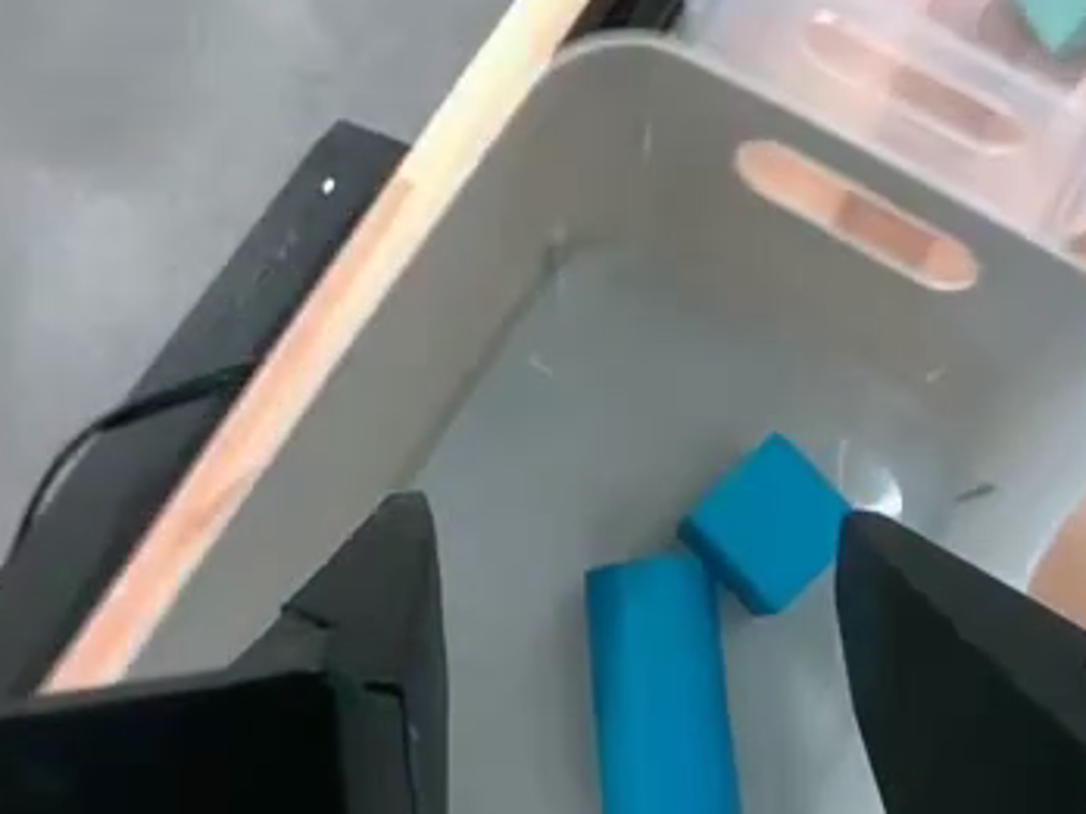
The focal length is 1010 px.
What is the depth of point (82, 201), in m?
1.177
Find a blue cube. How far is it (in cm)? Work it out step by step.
Location: (766, 519)
Edge pixels: (719, 578), (823, 474)
Size in pixels = sqrt((823 - 719)^2 + (578 - 474)^2) = 147 px
True size: about 3.3 cm
Depth = focal length * true size / size in pixels = 1010 * 3.3 / 147 = 22.7 cm
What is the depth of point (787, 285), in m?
0.260
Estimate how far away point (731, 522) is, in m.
0.225
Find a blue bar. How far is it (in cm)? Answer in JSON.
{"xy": [660, 746], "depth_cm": 21.3}
